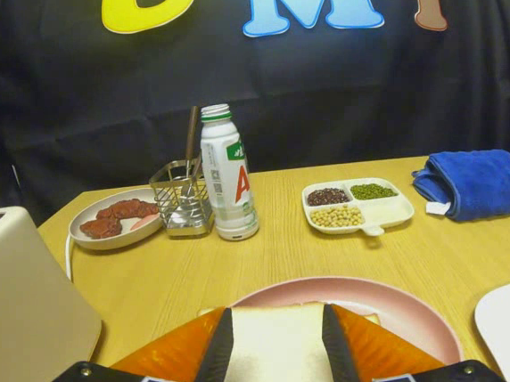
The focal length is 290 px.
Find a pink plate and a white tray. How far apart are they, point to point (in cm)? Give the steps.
Pink plate: pixel (413, 321), depth ≈ 21.2 cm
White tray: pixel (390, 212), depth ≈ 41.2 cm
Offset across the image ≈ 10.7 cm
Depth offset = 41.2 - 21.2 = 20.0 cm
Total distance = sqrt(offset across the image^2 + depth offset^2) = sqrt(10.7^2 + 20.0^2) = 22.7 cm
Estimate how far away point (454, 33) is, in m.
0.606
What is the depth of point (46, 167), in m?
0.688
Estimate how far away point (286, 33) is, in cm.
61.2
